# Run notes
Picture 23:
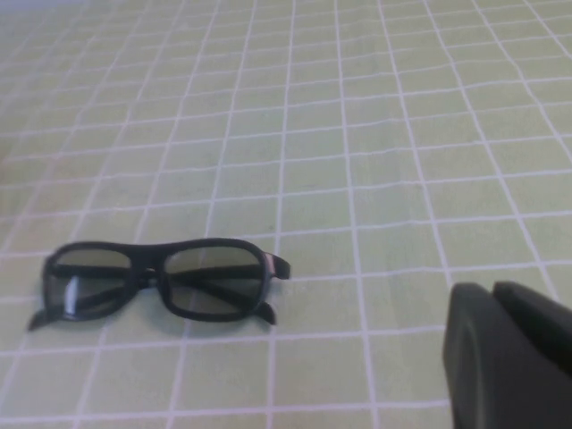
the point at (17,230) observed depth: 16.5 inches.
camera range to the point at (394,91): 19.8 inches.
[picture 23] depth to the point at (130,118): 21.1 inches.
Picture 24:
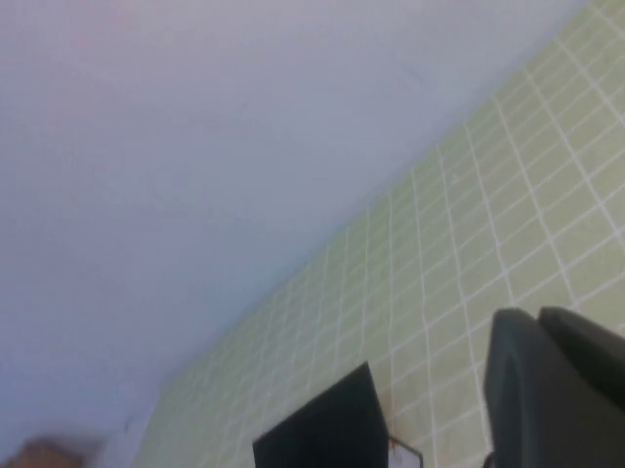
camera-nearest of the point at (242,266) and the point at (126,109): The point at (126,109).
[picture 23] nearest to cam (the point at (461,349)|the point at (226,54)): The point at (461,349).
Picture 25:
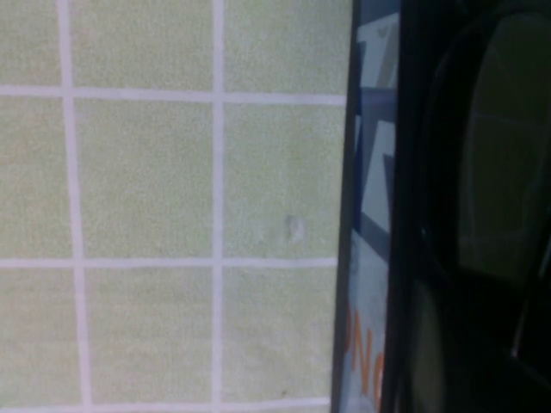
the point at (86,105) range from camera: 5.5 inches.
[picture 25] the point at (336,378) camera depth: 6.5 inches.
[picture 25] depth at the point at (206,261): 6.0 inches.
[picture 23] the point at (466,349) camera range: 4.2 inches.
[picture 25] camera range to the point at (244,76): 5.5 inches.
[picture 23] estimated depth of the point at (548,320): 3.6 inches.
